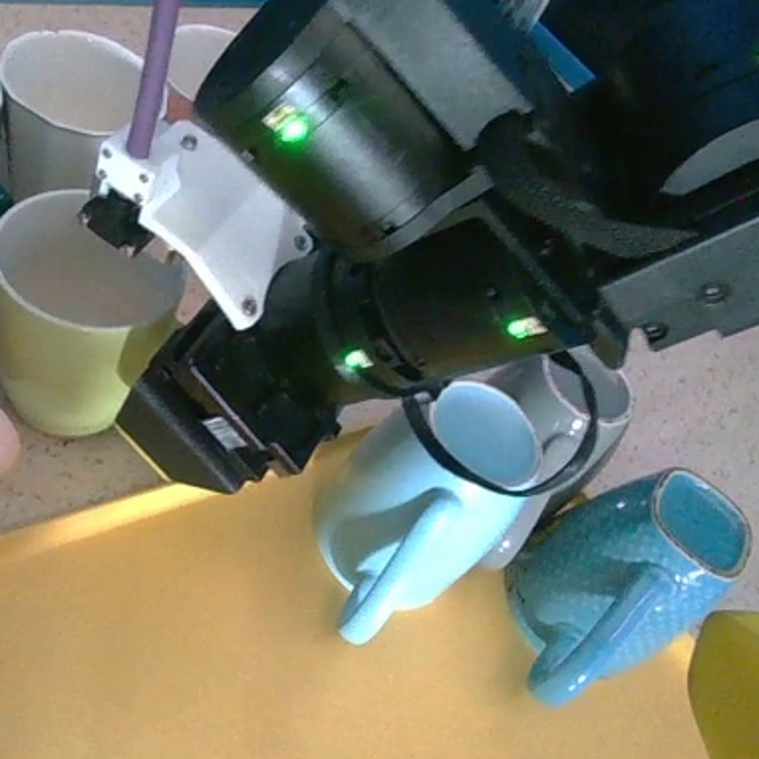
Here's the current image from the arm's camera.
the teal mug at pixel x=644, y=557 z distance from camera: 339 millimetres
length (the teal mug at pixel x=644, y=557): 119 millimetres
